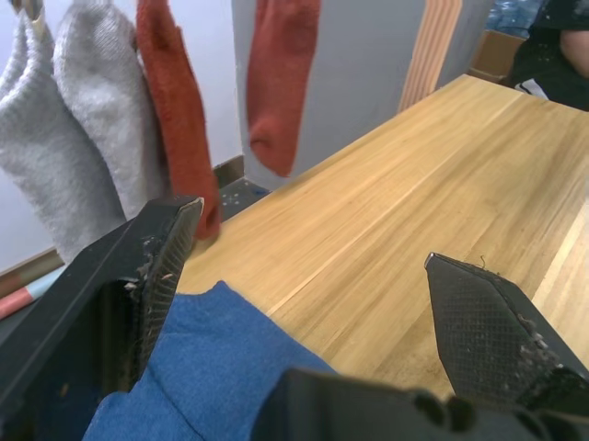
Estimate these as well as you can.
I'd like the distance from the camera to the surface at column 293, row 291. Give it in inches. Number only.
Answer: 10.8
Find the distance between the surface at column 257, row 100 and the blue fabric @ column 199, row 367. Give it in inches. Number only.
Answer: 8.5
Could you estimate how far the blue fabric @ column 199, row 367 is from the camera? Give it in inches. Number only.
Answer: 8.5
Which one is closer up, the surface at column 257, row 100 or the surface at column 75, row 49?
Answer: surface at column 75, row 49
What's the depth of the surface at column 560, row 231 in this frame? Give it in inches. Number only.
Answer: 11.6
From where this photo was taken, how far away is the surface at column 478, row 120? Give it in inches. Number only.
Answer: 18.0
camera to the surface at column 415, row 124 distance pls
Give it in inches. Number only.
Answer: 17.3
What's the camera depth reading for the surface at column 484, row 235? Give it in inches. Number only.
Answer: 11.8
